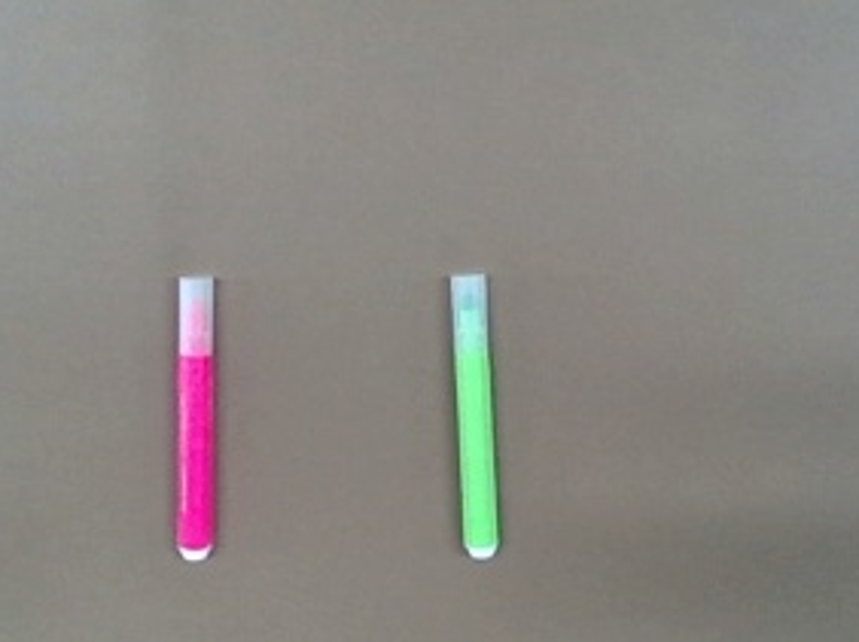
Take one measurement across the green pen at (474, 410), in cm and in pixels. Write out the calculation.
Actual span ≈ 13.2 cm
Edges: (468, 274), (482, 557)
Span in pixels = √((482 − 468)² + (557 − 274)²) = 283 px
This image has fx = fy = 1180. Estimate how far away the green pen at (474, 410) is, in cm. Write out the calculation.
Depth = focal length × actual span ÷ span in pixels = 1180 × 13.2 ÷ 283 = 55.0 cm
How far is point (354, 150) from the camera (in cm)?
53.3
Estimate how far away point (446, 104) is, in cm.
52.9
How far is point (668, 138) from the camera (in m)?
0.530
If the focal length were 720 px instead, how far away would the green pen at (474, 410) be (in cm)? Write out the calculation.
Depth = focal length × actual span ÷ span in pixels = 720 × 13.2 ÷ 283 = 33.6 cm
